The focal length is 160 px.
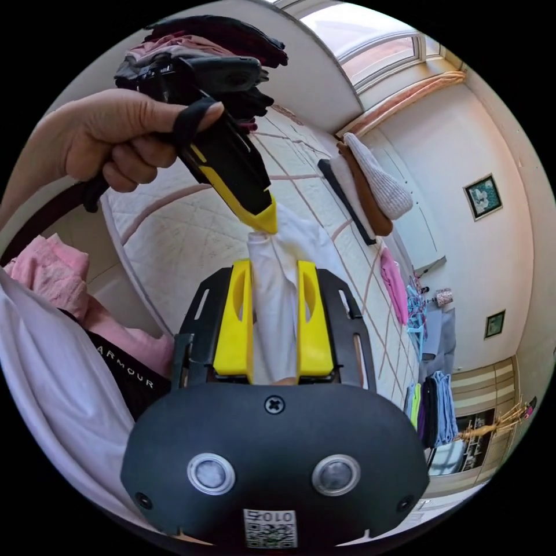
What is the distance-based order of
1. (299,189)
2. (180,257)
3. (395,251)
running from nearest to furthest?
(180,257)
(299,189)
(395,251)

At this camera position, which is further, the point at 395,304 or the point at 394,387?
the point at 395,304

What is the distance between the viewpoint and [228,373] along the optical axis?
0.061 metres

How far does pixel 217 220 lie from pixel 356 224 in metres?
0.516

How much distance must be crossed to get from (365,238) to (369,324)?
12.87 inches

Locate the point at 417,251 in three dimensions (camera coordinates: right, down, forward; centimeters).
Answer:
(183.7, -43.0, 161.7)

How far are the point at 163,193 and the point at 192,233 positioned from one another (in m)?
0.075

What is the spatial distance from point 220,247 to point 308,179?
380 mm

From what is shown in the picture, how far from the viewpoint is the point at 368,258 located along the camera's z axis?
1.700 feet

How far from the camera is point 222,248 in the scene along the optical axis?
19.3 centimetres

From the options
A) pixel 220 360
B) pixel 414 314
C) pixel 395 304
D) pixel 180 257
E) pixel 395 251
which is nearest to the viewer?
pixel 220 360

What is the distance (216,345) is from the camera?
0.228ft

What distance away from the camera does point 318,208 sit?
0.382 m

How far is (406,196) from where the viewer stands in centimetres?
38.1

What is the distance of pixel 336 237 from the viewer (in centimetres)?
39.0

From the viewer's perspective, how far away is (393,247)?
3.474 feet

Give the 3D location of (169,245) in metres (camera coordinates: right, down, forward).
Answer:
(-0.128, -0.047, 0.166)

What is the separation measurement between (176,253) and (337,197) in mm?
548

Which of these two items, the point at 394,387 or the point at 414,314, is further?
the point at 414,314

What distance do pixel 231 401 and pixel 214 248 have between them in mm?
177

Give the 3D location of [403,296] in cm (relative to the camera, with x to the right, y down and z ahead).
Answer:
(59.1, 5.7, 61.9)

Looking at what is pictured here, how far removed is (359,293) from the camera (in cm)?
38.1
